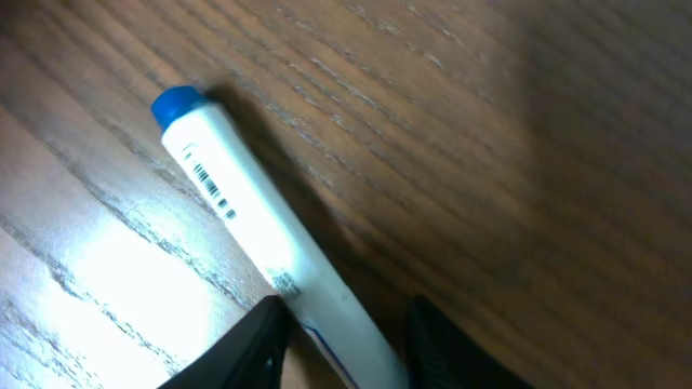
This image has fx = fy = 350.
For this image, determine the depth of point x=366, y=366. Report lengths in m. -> Approximately 0.082 metres.
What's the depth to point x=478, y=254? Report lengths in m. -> Approximately 0.099 metres.
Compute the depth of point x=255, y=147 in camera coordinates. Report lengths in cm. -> Approximately 9.6 centimetres.
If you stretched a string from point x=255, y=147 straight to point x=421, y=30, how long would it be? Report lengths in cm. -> Approximately 5.5 centimetres.
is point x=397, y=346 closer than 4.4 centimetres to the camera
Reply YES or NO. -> NO.
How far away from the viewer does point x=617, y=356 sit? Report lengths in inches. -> Approximately 4.0 inches.
